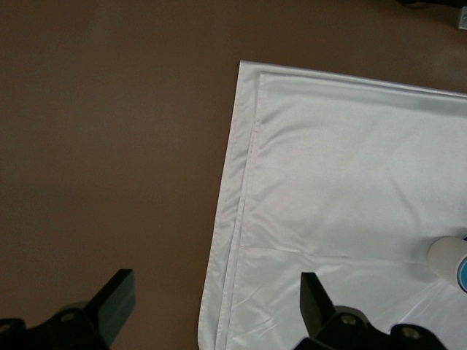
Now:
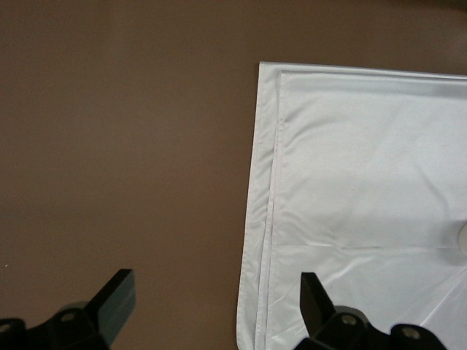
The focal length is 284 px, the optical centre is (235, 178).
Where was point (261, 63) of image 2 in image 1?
[241, 62]
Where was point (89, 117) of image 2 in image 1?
[66, 103]
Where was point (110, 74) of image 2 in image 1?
[90, 61]
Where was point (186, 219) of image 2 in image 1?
[156, 213]
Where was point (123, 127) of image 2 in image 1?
[99, 116]
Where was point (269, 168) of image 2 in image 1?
[242, 168]
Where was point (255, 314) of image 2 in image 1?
[218, 314]
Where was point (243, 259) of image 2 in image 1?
[210, 258]
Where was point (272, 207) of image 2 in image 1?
[242, 208]
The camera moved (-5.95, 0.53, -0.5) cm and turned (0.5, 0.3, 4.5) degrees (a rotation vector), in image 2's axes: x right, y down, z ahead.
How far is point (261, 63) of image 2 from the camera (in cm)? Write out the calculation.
Match in image 1: (241, 62)
Lens distortion: small
Corrected for the turn = (241, 62) rotated by (-0.5, -0.3, -4.5) degrees = (231, 65)
Disparity in x = 231 - 261 = -30 px
Pixels from centre = 231 - 235 = -4 px
Depth = (focal length * move right - pixels from centre * move ahead) / disparity = (284 * (-5.95) - (-4) * (-0.5)) / (-30) = (-1689.8 - 2) / (-30) = -1691.8 / (-30) = 56.4 cm
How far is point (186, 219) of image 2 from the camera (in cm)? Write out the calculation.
Match in image 1: (156, 213)
Lens distortion: small
Corrected for the turn = (156, 213) rotated by (-0.5, -0.3, -4.5) degrees = (157, 222)
Disparity in x = 157 - 186 = -29 px
Pixels from centre = 157 - 235 = -78 px
Depth = (focal length * move right - pixels from centre * move ahead) / disparity = (284 * (-5.95) - (-78) * (-0.5)) / (-29) = (-1689.8 - 39) / (-29) = -1728.8 / (-29) = 59.6 cm
